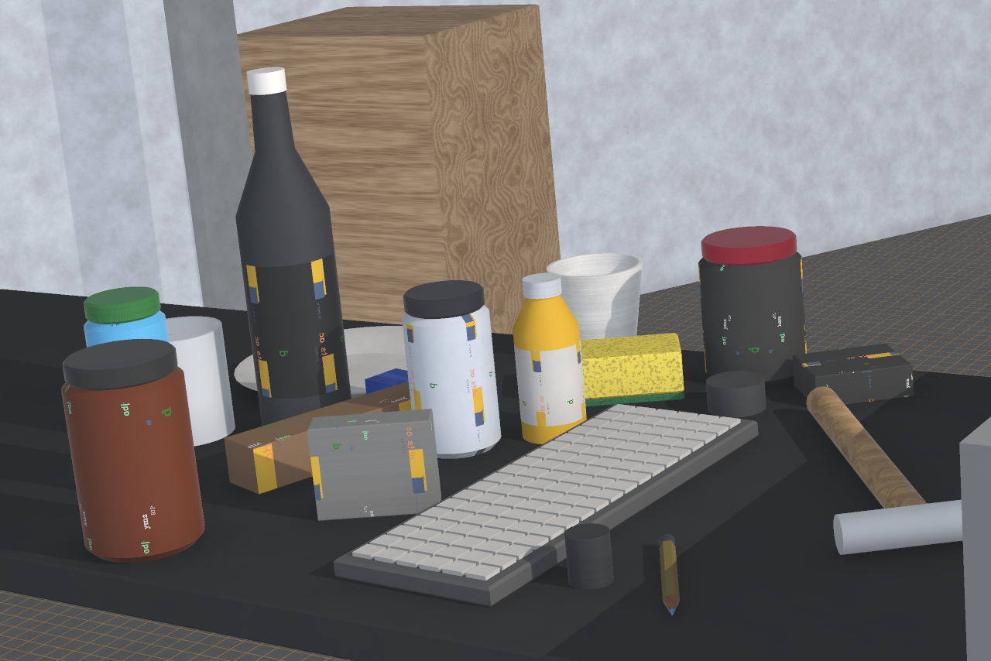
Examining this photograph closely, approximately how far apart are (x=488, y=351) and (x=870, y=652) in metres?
0.491

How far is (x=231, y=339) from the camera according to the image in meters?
2.063

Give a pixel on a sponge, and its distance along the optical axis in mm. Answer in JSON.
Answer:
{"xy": [632, 369], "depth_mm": 1740}

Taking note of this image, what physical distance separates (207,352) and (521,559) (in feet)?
1.451

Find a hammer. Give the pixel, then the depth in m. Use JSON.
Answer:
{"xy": [885, 484], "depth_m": 1.448}

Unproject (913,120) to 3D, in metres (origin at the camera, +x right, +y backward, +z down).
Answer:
(1.094, -5.556, -0.551)

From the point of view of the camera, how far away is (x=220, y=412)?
1.755 metres

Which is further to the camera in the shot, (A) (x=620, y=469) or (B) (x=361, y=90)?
(B) (x=361, y=90)

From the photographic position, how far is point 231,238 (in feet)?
13.170

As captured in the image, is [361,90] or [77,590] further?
[361,90]

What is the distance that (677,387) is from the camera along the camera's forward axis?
174.3 cm

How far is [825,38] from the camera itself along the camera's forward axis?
5.373m

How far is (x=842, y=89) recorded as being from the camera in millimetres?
5429

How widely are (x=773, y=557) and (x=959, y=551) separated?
0.394 feet

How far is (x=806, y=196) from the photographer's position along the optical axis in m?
5.441

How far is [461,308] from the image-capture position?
1623 mm

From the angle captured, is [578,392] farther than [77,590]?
Yes

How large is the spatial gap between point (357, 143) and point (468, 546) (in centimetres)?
277.7

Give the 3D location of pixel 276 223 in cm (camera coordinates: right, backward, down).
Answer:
(-17.3, -167.4, -8.5)
